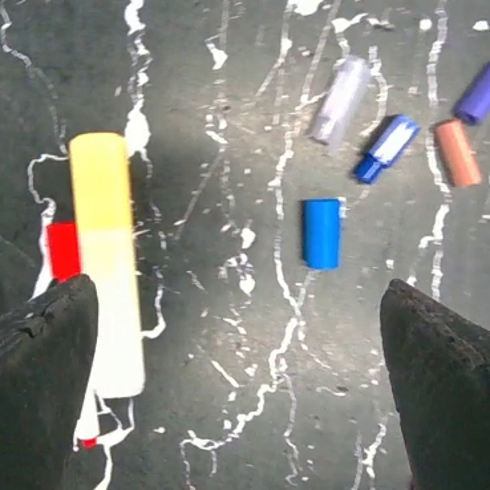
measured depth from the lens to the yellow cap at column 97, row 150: 24.0 centimetres
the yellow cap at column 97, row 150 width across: 2.4 centimetres
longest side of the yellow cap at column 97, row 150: 4.1 centimetres
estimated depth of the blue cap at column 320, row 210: 25.6 centimetres
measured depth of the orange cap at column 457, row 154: 26.2 centimetres
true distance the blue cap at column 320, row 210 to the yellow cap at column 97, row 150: 10.0 centimetres
